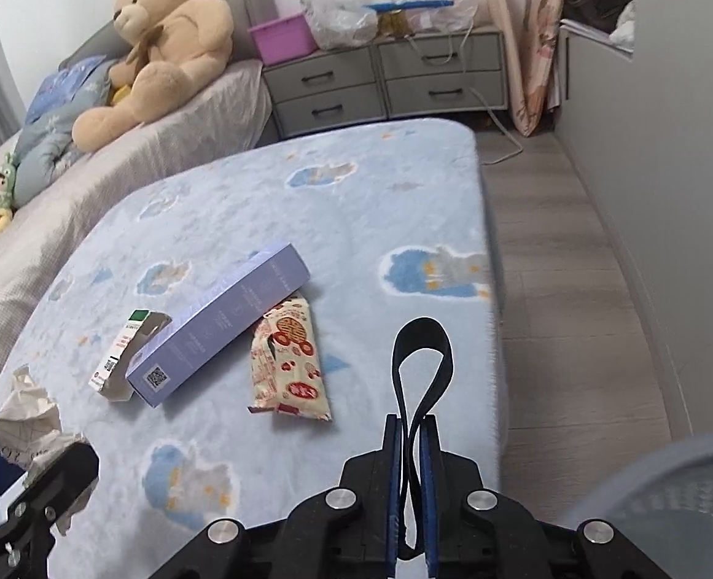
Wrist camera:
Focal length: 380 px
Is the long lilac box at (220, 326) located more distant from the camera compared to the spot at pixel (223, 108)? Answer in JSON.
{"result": false}

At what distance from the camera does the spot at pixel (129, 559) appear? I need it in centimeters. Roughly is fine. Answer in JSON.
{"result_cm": 17}

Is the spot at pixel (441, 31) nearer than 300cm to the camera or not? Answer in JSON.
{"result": true}

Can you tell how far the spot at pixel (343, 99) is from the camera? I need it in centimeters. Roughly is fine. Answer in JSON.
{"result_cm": 137}

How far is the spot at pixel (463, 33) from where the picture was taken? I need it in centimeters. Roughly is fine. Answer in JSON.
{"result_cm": 109}

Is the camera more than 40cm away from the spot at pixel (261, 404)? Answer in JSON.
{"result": false}

